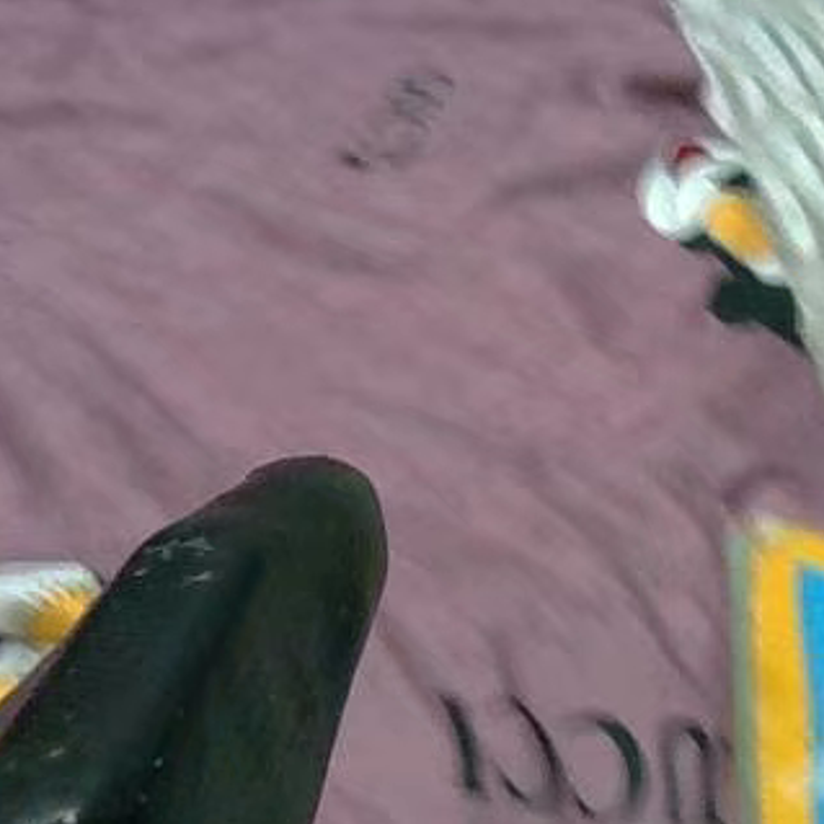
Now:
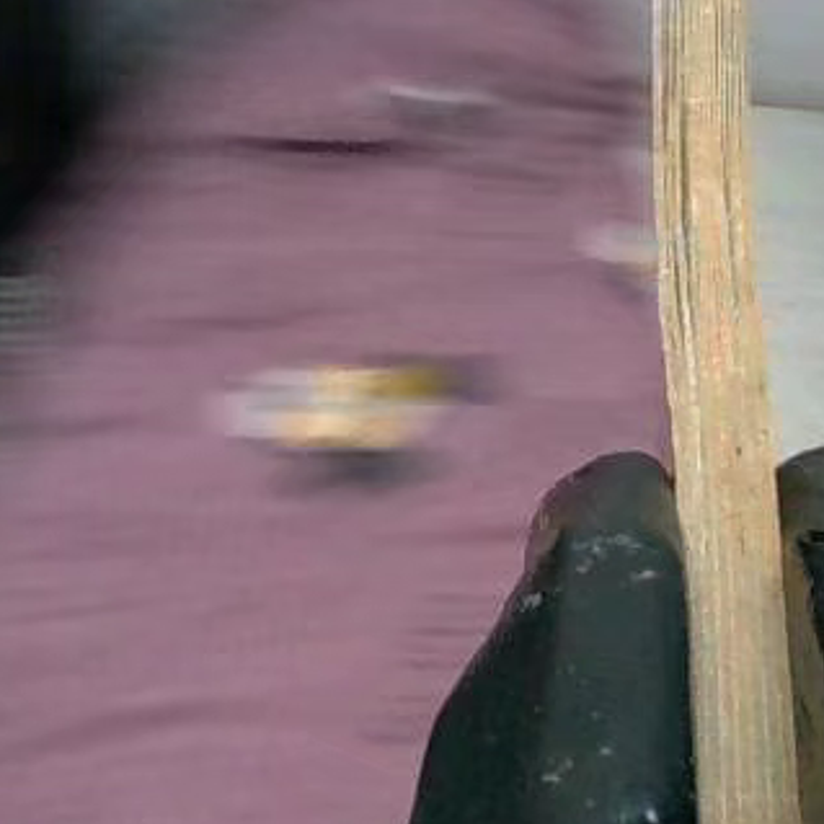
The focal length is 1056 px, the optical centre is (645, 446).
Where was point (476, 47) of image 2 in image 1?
out of view
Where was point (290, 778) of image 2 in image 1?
[249, 174]
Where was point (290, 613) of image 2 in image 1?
[241, 57]
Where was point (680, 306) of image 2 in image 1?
moved
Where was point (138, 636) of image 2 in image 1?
[71, 54]
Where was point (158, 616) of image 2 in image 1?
[93, 42]
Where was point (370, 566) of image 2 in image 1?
[328, 33]
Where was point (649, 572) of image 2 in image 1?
on the gripper
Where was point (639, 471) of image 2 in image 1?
on the gripper
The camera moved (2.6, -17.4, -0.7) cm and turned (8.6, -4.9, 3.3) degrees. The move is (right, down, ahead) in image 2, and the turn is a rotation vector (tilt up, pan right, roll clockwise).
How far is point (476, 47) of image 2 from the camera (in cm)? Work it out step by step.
In image 1: out of view, so can't triangulate
Estimated depth: about 101.0 cm
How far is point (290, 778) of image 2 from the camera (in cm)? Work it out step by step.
In image 1: (249, 174)
Lens distortion: small
Without the rotation = (249, 174) rotated by (-8.6, 4.9, -3.3) degrees = (348, 362)
Shift in y = 362 - 778 = -416 px
Pixels from centre = 362 - 446 = -84 px
Depth = (focal length * move down - pixels from centre * move ahead) / shift = (1056 * (-17.4) - (-84) * (-0.7)) / (-416) = (-18374.4 - 58.8) / (-416) = -18433.2 / (-416) = 44.3 cm
